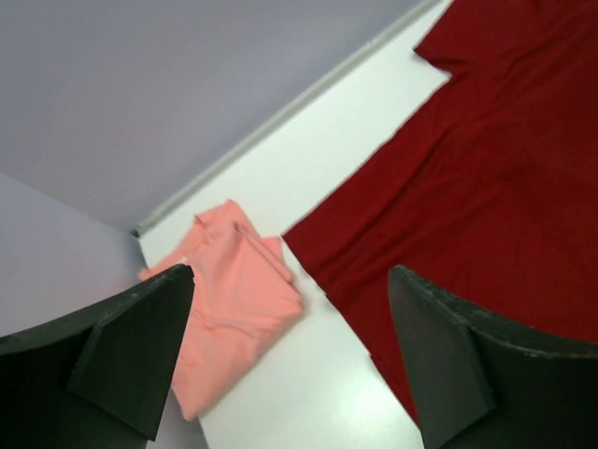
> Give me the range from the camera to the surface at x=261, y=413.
Its depth is about 0.498 meters.
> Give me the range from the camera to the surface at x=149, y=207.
Its depth is about 0.742 meters.
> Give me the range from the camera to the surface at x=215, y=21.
Its depth is about 0.545 meters.
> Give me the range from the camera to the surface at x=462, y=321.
Its depth is about 0.084 meters.
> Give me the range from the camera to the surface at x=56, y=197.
Its depth is about 0.625 meters.
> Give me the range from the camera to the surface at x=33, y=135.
Its depth is about 0.536 meters.
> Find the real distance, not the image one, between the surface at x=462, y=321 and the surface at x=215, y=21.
approx 0.593 meters
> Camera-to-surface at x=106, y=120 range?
0.573 meters or so.
